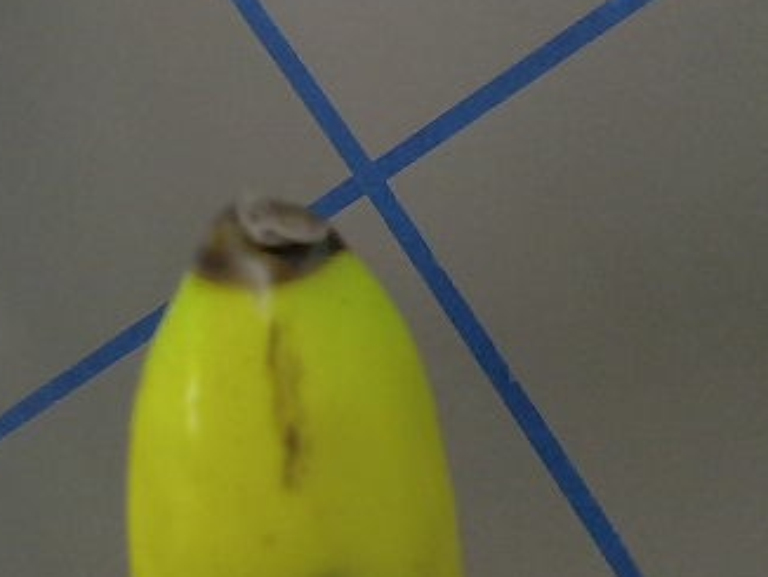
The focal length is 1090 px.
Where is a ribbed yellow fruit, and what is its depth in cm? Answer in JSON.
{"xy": [293, 535], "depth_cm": 10.7}
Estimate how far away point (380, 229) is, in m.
0.473
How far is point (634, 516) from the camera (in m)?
0.442
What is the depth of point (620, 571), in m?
0.444
